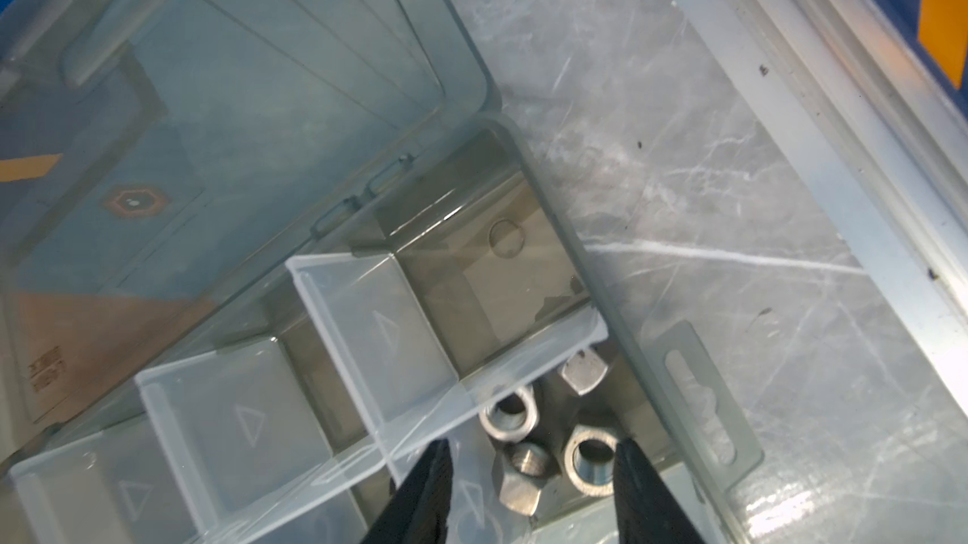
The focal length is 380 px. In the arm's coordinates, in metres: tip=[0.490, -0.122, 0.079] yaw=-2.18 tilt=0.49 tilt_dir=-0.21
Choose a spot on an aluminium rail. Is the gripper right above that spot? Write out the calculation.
Aluminium rail: at (854, 205)
Going straight down, the gripper lands at: (567, 376)
Gap right in the picture ≈ 0.108 m
Gap up in the picture ≈ 0.064 m
Picture right, in the arm's axes = (cos(yaw), sin(yaw)) = (cos(-2.18), sin(-2.18)) = (-0.572, -0.820)
Picture up, in the arm's axes = (-sin(yaw), cos(yaw)) = (0.820, -0.572)
Move = gap right × picture right + gap up × picture up = 0.108 × (-0.572, -0.820) + 0.064 × (0.820, -0.572) = (-0.009, -0.125) m
New position = tip + move = (0.490, -0.122) + (-0.009, -0.125) = (0.481, -0.247) m
Length of the move = √((-0.009)² + (-0.125)²) = 0.125 m
Lined up (within 0.02 m)? 0.125 ≥ 0.02, so no
